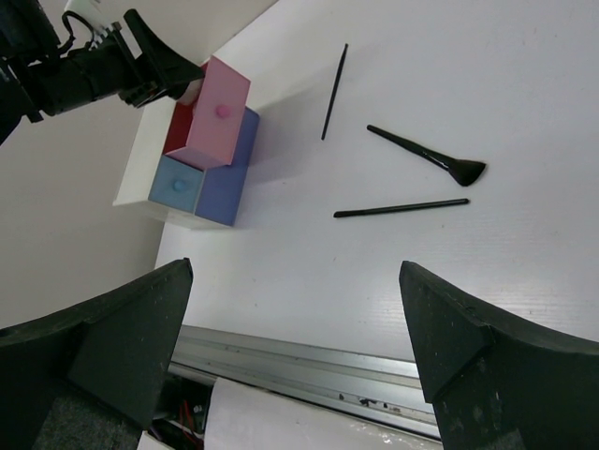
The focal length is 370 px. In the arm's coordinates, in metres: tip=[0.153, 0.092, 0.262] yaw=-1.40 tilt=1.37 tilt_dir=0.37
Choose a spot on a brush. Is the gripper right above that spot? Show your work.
Brush: at (426, 155)
Where the gripper would land: (512, 330)
Error right in the image ≈ -0.047 m
Error up in the image ≈ 0.195 m
Image right, in the arm's axes = (cos(yaw), sin(yaw)) = (cos(-1.40), sin(-1.40)) = (0.170, -0.985)
Image up, in the arm's axes = (-sin(yaw), cos(yaw)) = (0.985, 0.170)
Move = error right × image right + error up × image up = -0.047 × (0.170, -0.985) + 0.195 × (0.985, 0.170) = (0.184, 0.079) m
Goal = tip + move = (0.153, 0.092) + (0.184, 0.079) = (0.337, 0.171) m
Distance to move = √(0.184² + 0.079²) = 0.200 m
Lined up (within 0.02 m)? 0.200 ≥ 0.02, so no
